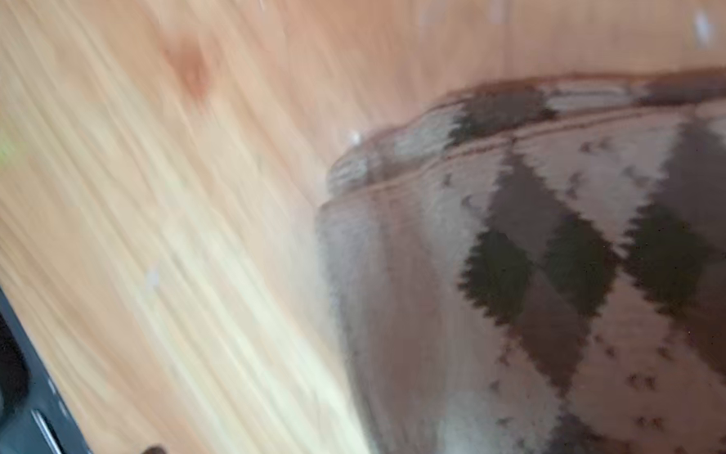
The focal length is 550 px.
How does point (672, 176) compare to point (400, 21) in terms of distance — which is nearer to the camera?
point (672, 176)

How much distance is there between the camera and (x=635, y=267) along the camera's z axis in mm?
81

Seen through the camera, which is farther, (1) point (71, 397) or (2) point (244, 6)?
(1) point (71, 397)

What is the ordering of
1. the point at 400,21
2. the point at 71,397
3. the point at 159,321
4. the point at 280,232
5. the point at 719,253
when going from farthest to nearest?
the point at 71,397 > the point at 159,321 > the point at 280,232 > the point at 400,21 > the point at 719,253

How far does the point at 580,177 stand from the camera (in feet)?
0.270

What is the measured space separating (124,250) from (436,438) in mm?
101

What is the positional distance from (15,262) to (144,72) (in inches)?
3.59

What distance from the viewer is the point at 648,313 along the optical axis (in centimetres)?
8.1

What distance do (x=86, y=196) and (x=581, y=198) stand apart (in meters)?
0.139

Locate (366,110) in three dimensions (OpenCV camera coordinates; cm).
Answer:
(0.1, -2.3, 11.0)

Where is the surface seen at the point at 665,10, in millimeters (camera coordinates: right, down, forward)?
(46, -31, 80)

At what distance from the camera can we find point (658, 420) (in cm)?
8.4

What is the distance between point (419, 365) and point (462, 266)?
0.021 meters

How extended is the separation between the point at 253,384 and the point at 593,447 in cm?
8.2

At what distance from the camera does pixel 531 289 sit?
90 millimetres

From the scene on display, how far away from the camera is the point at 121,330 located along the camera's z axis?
0.167 metres

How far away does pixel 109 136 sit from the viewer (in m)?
0.153

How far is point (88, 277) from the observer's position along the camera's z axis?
17.0 cm

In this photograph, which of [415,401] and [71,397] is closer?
[415,401]

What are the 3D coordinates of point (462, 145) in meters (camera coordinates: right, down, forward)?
(0.017, -0.013, 0.093)

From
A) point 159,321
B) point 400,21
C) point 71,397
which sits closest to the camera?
point 400,21

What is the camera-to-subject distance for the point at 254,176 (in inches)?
5.07

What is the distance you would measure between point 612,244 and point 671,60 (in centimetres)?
2.8
